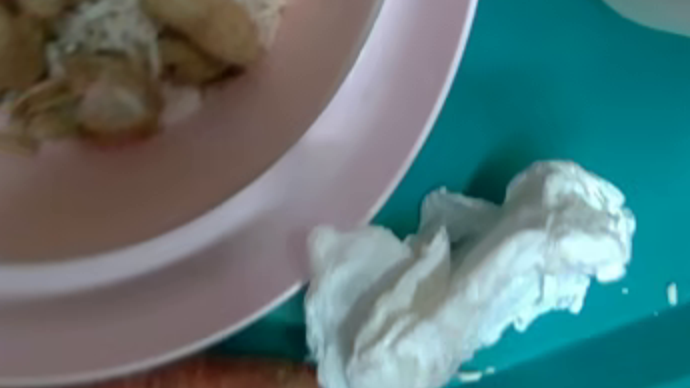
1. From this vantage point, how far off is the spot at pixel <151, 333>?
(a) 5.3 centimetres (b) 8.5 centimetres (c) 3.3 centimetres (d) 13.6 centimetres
d
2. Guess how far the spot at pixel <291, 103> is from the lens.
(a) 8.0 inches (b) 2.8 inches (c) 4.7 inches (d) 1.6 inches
c
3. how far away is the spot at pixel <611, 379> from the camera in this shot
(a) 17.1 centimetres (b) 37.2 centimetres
a
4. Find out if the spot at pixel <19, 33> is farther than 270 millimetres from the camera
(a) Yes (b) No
b
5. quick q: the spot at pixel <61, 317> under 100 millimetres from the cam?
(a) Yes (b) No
b
